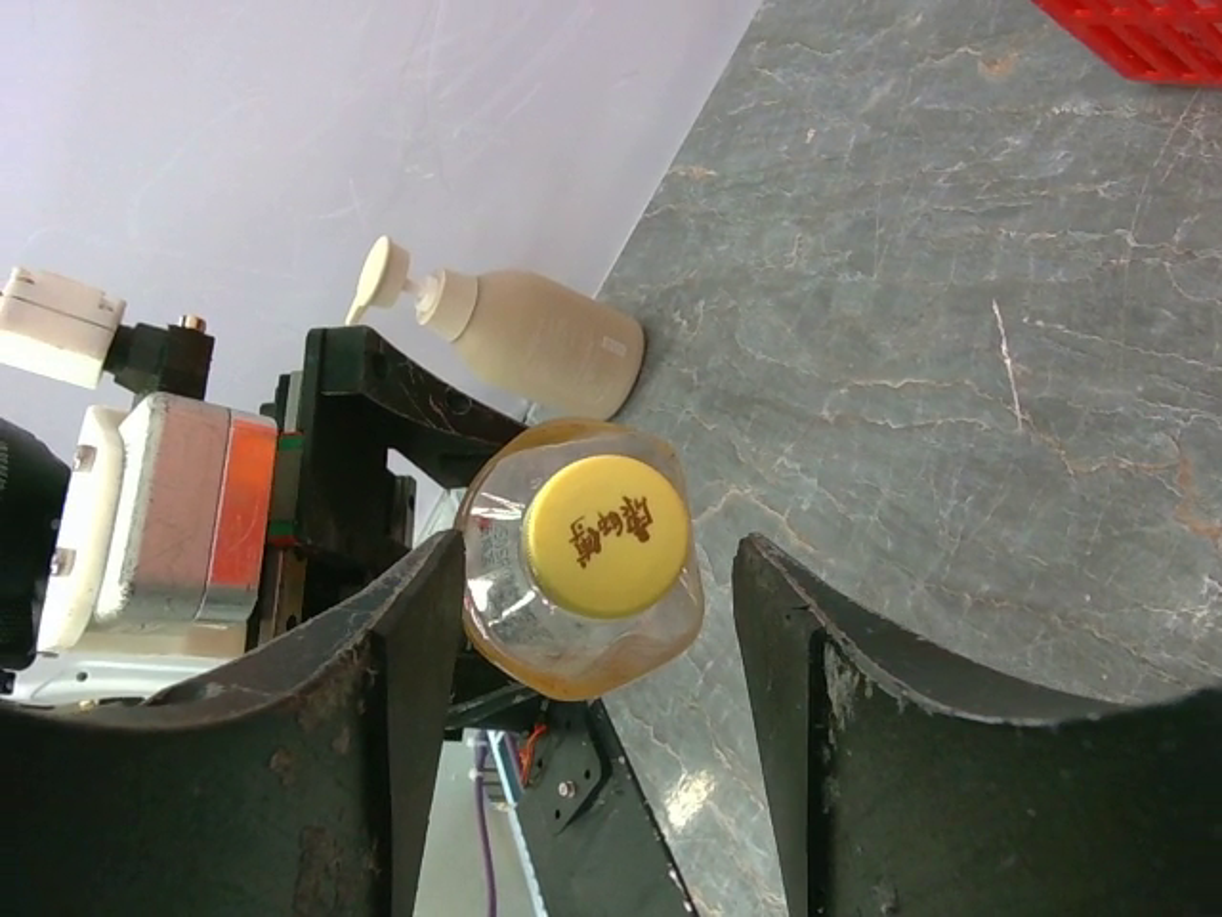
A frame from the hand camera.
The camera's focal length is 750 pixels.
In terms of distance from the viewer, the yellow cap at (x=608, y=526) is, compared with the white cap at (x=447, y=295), closer.
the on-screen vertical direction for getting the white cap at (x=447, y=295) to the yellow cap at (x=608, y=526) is down
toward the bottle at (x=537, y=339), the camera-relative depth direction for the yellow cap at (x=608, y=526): farther
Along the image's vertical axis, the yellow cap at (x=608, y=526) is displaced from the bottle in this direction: down.
